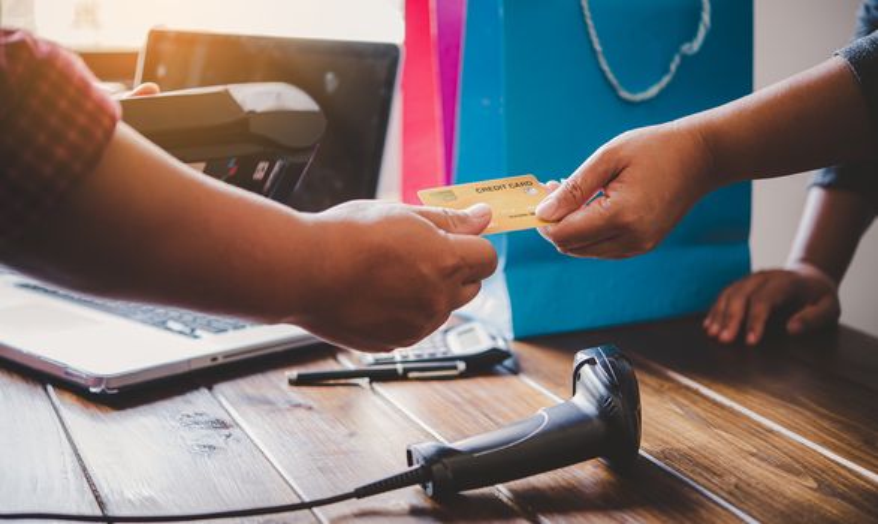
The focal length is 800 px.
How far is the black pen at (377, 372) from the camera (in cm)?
79.3
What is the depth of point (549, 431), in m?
0.588
